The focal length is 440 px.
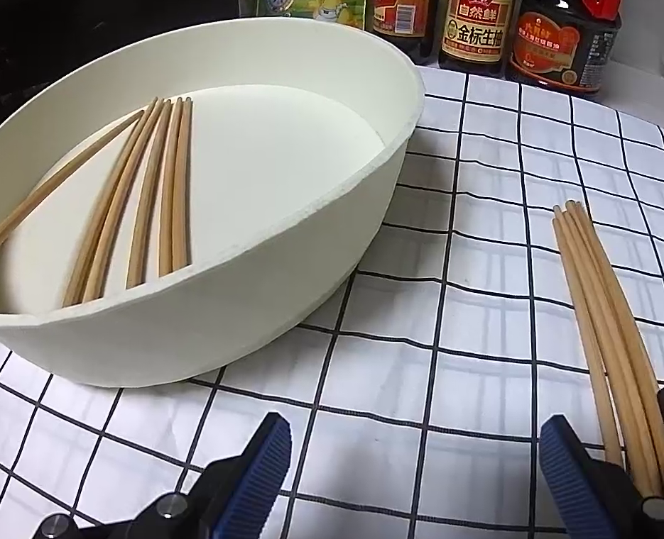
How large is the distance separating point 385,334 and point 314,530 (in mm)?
95

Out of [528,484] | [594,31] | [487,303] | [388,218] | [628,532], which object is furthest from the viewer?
[594,31]

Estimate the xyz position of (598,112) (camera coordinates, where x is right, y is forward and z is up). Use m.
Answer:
(0.228, 0.316, 0.148)

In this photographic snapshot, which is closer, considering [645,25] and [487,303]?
[487,303]

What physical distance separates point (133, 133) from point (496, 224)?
0.264m

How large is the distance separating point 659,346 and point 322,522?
19.4cm

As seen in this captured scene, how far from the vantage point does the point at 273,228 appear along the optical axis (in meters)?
0.131

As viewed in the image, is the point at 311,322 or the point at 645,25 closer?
the point at 311,322

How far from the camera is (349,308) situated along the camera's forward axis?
212mm

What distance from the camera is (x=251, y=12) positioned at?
42.6 centimetres

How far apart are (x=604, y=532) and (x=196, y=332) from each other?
0.435ft

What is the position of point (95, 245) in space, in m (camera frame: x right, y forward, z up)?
(-0.133, 0.218, 0.016)

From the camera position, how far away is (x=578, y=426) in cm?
15.9

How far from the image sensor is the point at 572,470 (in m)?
0.081

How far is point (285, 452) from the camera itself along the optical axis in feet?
0.370

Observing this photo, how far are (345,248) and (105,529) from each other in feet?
0.437

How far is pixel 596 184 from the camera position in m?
0.276

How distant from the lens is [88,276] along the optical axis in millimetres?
204

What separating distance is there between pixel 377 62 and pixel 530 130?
14.9 cm

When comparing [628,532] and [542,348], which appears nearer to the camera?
[628,532]

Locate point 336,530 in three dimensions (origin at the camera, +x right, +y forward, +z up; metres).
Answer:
(-0.002, 0.141, -0.096)

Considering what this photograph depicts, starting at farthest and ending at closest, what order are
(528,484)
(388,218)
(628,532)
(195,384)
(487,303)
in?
(388,218)
(487,303)
(195,384)
(528,484)
(628,532)

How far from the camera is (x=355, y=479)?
0.155 metres
